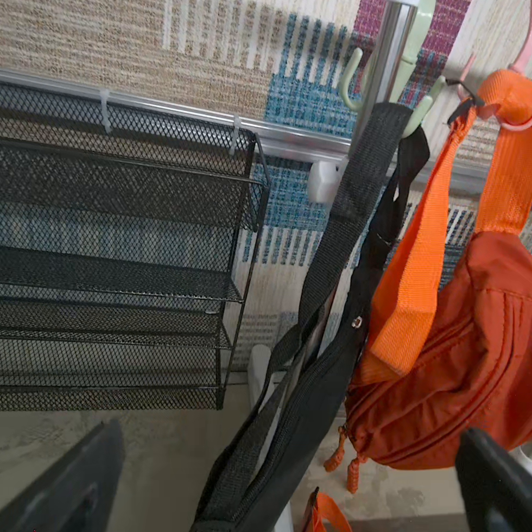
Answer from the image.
Prompt: In image terms, is the strap at (x=405, y=296) left of the end effector? Reply YES or NO.
Response: NO

Prompt: Is the strap at (x=405, y=296) still farther away than 0.3 m along the line the tool tip is pointing? Reply YES or NO.
Response: NO

